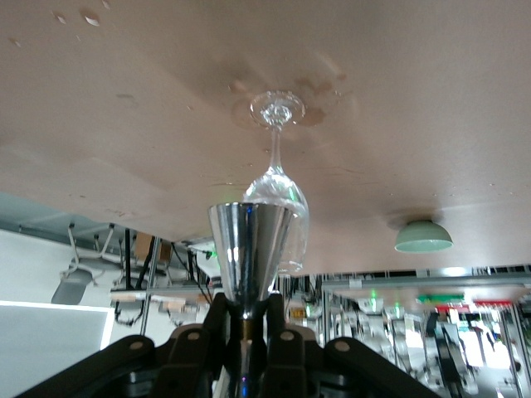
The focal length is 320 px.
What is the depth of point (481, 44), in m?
0.302
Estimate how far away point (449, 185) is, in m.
0.593
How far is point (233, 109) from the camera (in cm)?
40.5
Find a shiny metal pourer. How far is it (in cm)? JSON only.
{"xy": [250, 231], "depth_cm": 14.3}
